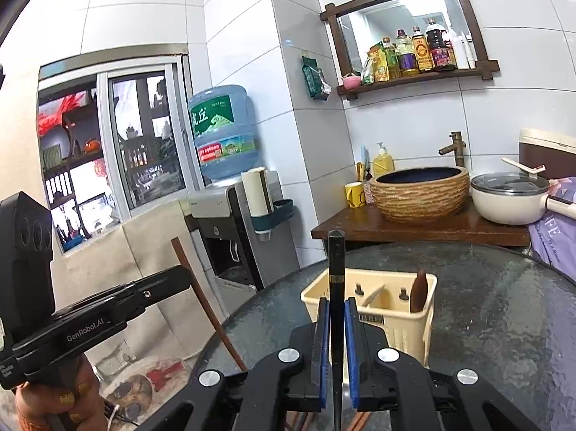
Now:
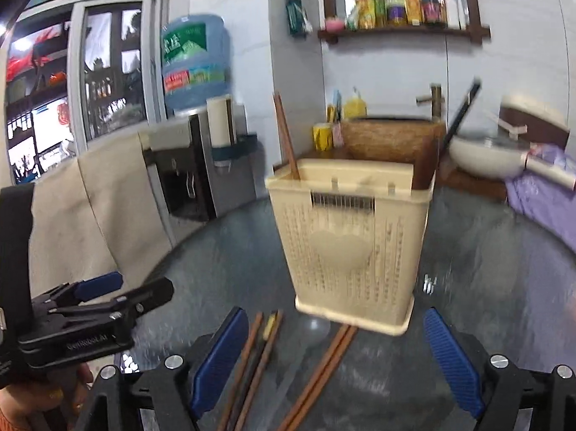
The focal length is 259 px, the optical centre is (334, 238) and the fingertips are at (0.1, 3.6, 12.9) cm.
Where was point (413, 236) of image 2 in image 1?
[415, 338]
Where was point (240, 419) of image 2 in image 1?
out of view
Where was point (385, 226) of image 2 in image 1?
[393, 334]
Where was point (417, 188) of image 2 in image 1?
[414, 308]
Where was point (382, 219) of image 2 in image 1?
[390, 329]
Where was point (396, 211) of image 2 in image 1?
[400, 325]
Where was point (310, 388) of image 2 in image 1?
out of view
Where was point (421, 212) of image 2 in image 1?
[420, 324]
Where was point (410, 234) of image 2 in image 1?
[413, 337]
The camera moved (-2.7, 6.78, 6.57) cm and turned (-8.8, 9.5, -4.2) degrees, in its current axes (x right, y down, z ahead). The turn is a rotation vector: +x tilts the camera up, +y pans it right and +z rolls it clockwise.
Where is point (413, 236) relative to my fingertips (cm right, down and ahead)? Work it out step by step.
Match in image 1: (415, 338)
Lens distortion: too large to triangulate
Depth ~ 19.2 cm
Right of the camera ~ 6.0 cm
Down from the camera ~ -0.1 cm
Offset = (right, down, depth) - fingertips = (6.0, -0.1, 19.2) - (0.1, 3.6, 12.9) = (5.9, -3.7, 6.3) cm
Would closing now pinch that exact spot? no
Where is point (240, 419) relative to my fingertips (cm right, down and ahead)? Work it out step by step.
Match in image 1: out of view, so can't triangulate
Depth ~ 17.2 cm
Right of the camera ~ -8.2 cm
Down from the camera ~ 15.8 cm
Offset = (right, down, depth) - fingertips = (-8.2, 15.8, 17.2) - (0.1, 3.6, 12.9) = (-8.3, 12.2, 4.3) cm
Would closing now pinch that exact spot? no
